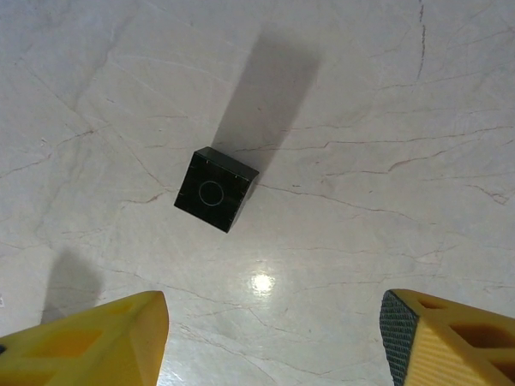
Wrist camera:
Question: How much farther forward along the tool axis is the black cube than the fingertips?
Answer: approx. 0.081 meters

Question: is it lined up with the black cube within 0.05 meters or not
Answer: yes

